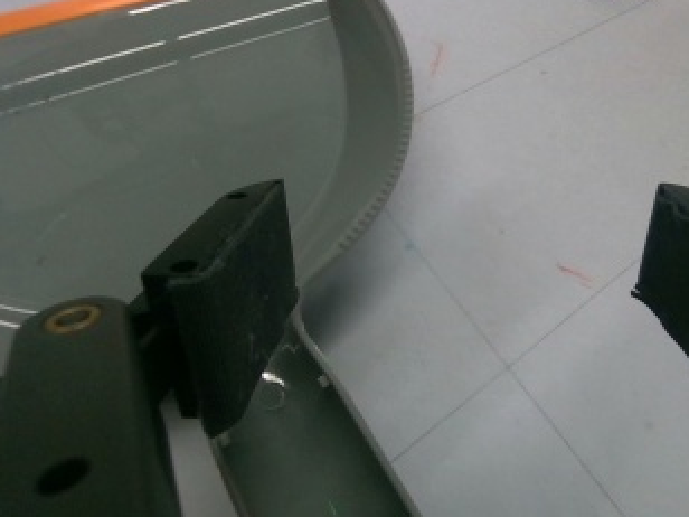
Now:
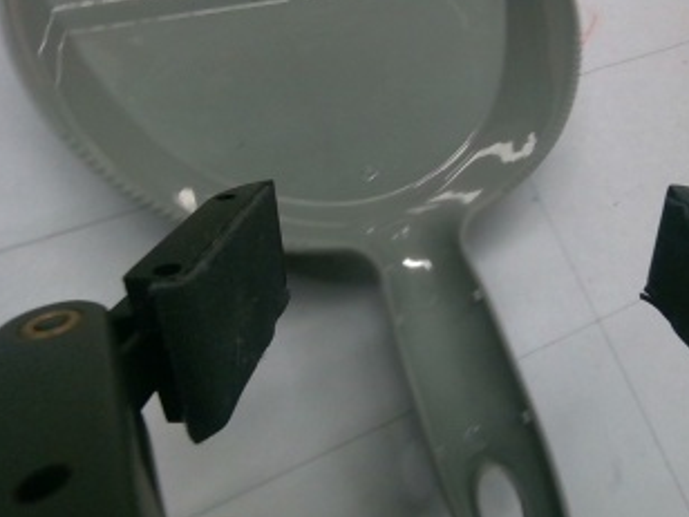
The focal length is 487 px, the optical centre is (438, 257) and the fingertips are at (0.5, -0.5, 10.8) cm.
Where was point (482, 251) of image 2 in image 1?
[347, 323]
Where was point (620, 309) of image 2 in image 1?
[530, 349]
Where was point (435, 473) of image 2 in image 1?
out of view
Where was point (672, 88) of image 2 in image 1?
[536, 100]
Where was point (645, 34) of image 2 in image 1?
[497, 53]
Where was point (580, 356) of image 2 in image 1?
[495, 416]
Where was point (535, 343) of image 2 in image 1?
[439, 413]
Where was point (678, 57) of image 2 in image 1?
[536, 68]
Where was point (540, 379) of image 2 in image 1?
[451, 456]
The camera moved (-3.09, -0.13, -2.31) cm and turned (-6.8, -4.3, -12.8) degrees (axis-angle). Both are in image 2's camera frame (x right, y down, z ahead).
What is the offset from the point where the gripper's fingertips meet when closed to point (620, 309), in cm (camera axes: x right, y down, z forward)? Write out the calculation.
Match in image 1: (530, 349)
Lens distortion: small
Without the rotation = (530, 349) rotated by (6.8, 4.3, 12.8) degrees = (550, 314)
Shift in x = 550 − 620 = -70 px
Pixels from centre = 550 − 438 = 112 px
Depth = (focal length × move right − pixels from centre × move ahead) ÷ shift = (487 × (-3.09) − 112 × (-2.31)) ÷ (-70) = (-1504.83 − (-258.72)) ÷ (-70) = -1246.11 ÷ (-70) = 17.8 cm
Right of the camera = (x − centre x) × depth ÷ focal length = (620 − 438) × 17.8 ÷ 487 = 6.7 cm
Down from the camera = (y − centre y) × depth ÷ focal length = (309 − 257) × 17.8 ÷ 487 = 1.9 cm
From the fingertips = (right, down, depth) − fingertips = (6.7, 1.9, 17.8) − (0.5, -0.5, 10.8) = (6.2, 2.4, 7.0) cm
Between the fingers? no
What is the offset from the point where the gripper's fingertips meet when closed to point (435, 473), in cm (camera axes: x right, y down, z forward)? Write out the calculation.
Match in image 1: out of view, so can't triangulate
Depth ≈ 15.0 cm
Right of the camera = (x − centre x) × depth ÷ focal length = (435 − 438) × 15.0 ÷ 487 = -0.1 cm
Down from the camera = (y − centre y) × depth ÷ focal length = (473 − 257) × 15.0 ÷ 487 = 6.7 cm
From the fingertips = (right, down, depth) − fingertips = (-0.1, 6.7, 15.0) − (0.5, -0.5, 10.8) = (-0.6, 7.2, 4.2) cm
Between the fingers? no
